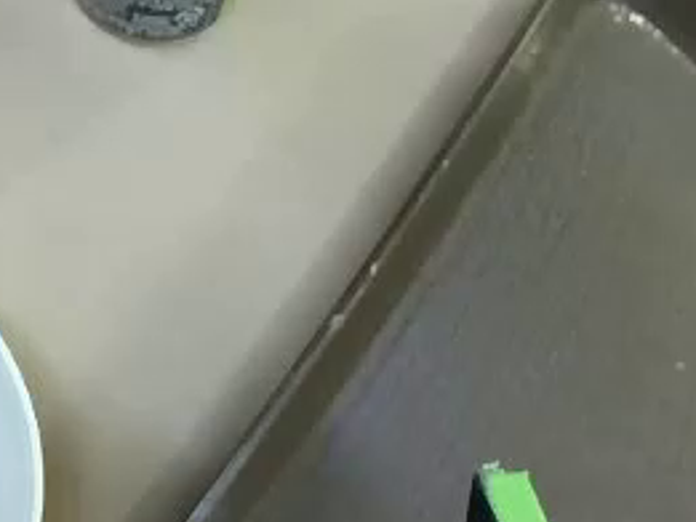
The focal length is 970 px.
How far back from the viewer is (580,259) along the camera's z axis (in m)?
0.28

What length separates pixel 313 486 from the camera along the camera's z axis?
0.25 m

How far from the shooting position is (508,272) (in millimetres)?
276

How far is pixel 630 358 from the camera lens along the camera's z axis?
28.4 centimetres

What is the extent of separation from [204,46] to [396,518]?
14.0 centimetres

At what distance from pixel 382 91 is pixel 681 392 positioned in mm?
130

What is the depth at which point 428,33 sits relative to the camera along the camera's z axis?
0.917ft

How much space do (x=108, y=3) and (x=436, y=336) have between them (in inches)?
4.94

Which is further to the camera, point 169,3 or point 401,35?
point 401,35

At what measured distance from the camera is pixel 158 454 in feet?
0.80

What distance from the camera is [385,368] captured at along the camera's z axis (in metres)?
0.26

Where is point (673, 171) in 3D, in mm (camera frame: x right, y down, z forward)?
(105, -27, 297)

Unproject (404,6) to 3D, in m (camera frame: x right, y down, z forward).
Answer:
(0.018, -0.074, 0.278)

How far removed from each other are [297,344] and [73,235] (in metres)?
0.07

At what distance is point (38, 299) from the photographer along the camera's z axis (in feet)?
0.79

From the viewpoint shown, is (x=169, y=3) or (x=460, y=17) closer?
(x=169, y=3)

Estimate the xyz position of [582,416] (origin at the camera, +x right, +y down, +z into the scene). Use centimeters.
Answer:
(7.0, 4.5, 27.7)

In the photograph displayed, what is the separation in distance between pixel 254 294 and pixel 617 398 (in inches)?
4.47

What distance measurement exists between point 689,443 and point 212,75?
182 mm

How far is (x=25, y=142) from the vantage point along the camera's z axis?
0.24 metres
